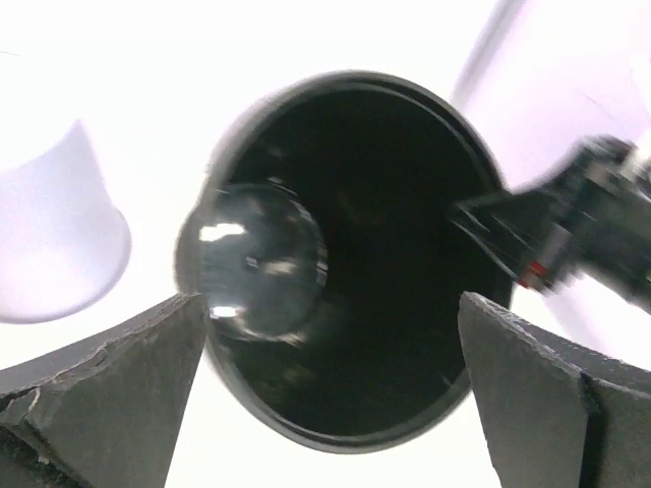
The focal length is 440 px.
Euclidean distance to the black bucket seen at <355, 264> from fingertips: 302 mm
